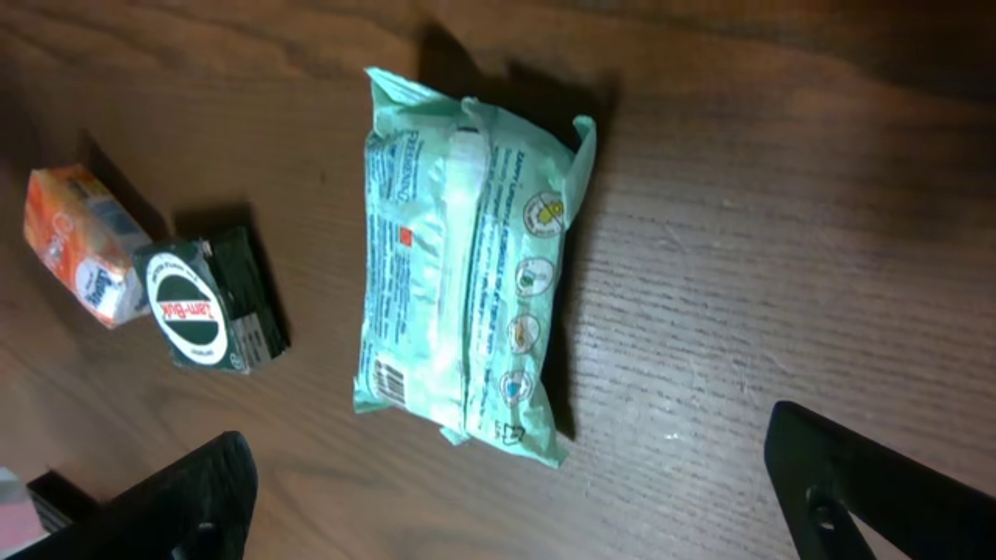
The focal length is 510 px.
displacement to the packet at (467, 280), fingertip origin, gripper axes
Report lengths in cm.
left by 0.8 / up by 1.1 / forward by 5.8
